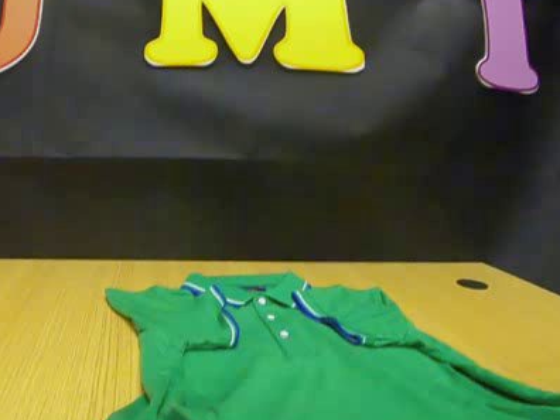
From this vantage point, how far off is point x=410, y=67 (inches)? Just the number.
29.3
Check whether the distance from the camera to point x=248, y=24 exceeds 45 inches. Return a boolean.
false
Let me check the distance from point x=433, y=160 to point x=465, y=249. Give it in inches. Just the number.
7.4
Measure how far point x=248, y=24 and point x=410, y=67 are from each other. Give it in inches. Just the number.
11.2
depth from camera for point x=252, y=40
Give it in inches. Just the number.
26.4
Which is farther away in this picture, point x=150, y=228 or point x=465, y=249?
point x=465, y=249
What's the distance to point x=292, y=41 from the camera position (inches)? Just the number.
27.1
